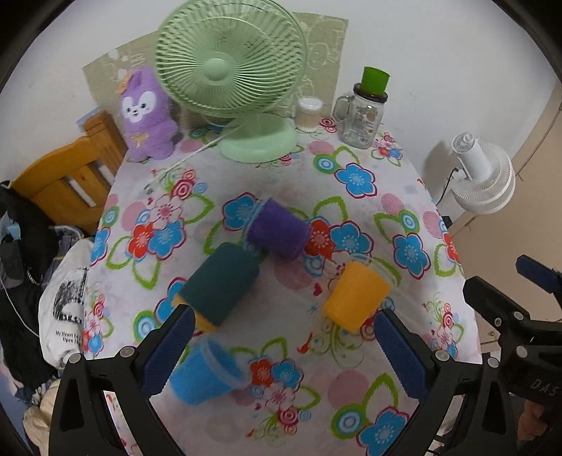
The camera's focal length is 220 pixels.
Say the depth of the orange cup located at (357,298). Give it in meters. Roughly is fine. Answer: 0.23
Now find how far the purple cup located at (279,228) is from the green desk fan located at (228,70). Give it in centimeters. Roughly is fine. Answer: 22
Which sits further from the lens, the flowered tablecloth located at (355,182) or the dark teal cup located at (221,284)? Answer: flowered tablecloth
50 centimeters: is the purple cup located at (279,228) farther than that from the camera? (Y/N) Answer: N
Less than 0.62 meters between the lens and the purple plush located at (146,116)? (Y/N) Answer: Y
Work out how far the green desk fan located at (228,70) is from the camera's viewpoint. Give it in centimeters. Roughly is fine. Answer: 19
